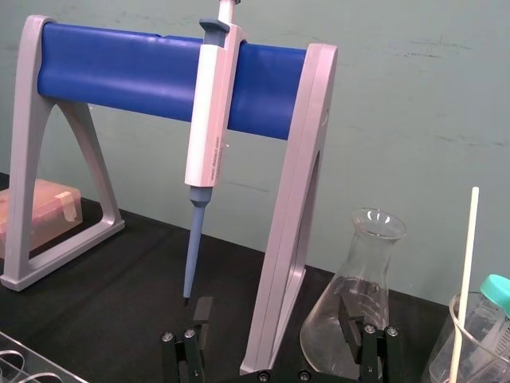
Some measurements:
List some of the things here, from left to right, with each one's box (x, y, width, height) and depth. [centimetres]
- pink plastic box: [0, 180, 83, 78], 42.7 cm
- white and blue pipette: [183, 0, 59, 305], 21.8 cm
- glass beaker: [300, 208, 106, 171], 25.0 cm
- glass beaker: [422, 292, 88, 91], 21.7 cm

